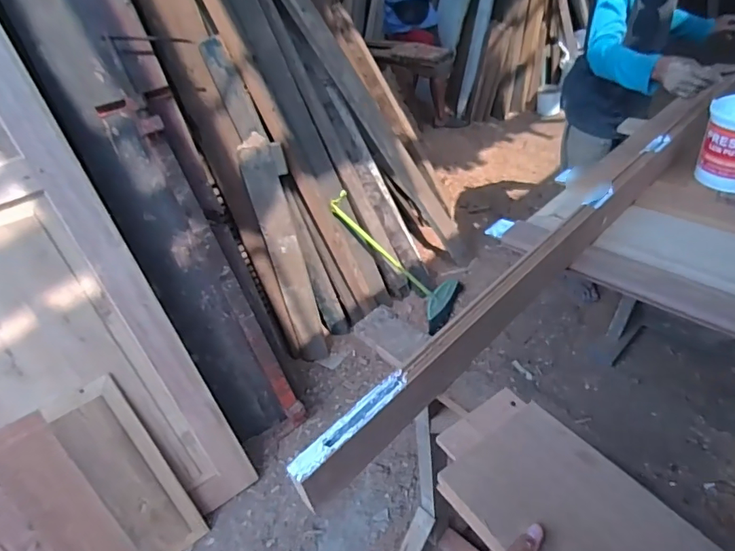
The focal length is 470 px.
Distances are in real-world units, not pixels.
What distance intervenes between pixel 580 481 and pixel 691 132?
3.719ft

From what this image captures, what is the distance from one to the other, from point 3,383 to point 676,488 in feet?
6.255

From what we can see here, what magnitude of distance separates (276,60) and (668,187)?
1.300 m

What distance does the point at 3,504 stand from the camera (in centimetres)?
127.7

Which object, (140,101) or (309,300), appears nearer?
(140,101)

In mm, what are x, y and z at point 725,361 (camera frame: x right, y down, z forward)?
(1345, 321, 1701)

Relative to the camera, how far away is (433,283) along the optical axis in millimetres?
2199

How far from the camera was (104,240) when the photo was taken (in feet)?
4.220

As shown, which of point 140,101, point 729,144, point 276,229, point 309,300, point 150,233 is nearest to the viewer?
point 729,144

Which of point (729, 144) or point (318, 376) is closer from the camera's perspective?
point (729, 144)

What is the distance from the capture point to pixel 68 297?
4.210 ft

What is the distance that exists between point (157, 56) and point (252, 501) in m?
1.407

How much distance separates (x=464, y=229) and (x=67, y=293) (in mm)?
1999

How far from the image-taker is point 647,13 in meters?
1.484

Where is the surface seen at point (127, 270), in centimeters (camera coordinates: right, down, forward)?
(-64.5, -1.4, 133.0)

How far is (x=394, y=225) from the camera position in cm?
211.4

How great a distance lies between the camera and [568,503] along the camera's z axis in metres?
0.567

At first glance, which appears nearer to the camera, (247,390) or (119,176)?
(119,176)

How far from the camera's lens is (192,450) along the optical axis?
1.533 meters

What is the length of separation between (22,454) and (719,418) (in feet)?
6.919

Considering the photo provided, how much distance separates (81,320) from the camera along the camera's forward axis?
131.2 cm

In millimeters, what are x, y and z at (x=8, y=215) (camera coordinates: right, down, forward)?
(-846, -143, 1182)

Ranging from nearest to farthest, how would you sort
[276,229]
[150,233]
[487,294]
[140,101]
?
[487,294] → [140,101] → [150,233] → [276,229]
